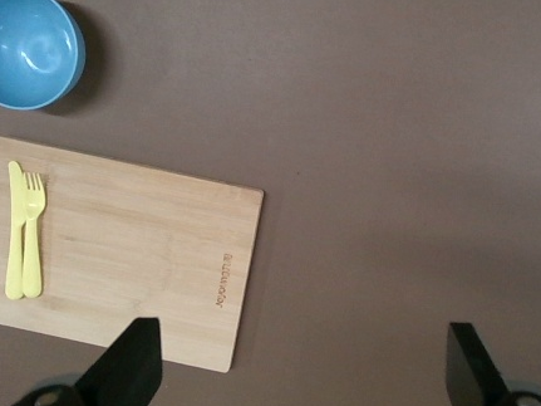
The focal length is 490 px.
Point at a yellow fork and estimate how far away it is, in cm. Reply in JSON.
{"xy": [34, 196], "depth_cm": 59.0}
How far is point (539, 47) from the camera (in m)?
0.57
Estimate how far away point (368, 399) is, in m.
0.63
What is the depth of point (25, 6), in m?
0.55
